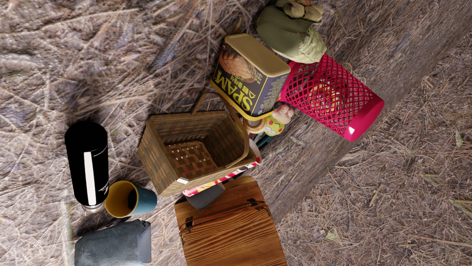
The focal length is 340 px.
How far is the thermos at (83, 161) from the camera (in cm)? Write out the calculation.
Opposite edges: (85, 121), (89, 212)
Physical size across the view ~ 16.3 cm
Size in pixels = sqrt((89 - 85)**2 + (212 - 121)**2) = 91 px
Distance from the camera = focal length * physical size / size in pixels = 340 * 16.3 / 91 = 60.9 cm
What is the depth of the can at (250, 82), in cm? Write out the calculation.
Opposite edges: (219, 54), (277, 99)
Physical size across the view ~ 13.8 cm
Size in pixels = sqrt((277 - 219)**2 + (99 - 54)**2) = 73 px
Distance from the camera = focal length * physical size / size in pixels = 340 * 13.8 / 73 = 64.3 cm
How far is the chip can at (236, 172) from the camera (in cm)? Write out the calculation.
Opposite edges: (187, 197), (255, 143)
Physical size across the view ~ 22.3 cm
Size in pixels = sqrt((255 - 187)**2 + (197 - 143)**2) = 87 px
Distance from the camera = focal length * physical size / size in pixels = 340 * 22.3 / 87 = 87.1 cm
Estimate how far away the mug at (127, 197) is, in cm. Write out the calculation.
Opposite edges: (104, 200), (157, 200)
Physical size across the view ~ 12.0 cm
Size in pixels = 157 - 104 = 53 px
Distance from the camera = focal length * physical size / size in pixels = 340 * 12.0 / 53 = 77.0 cm
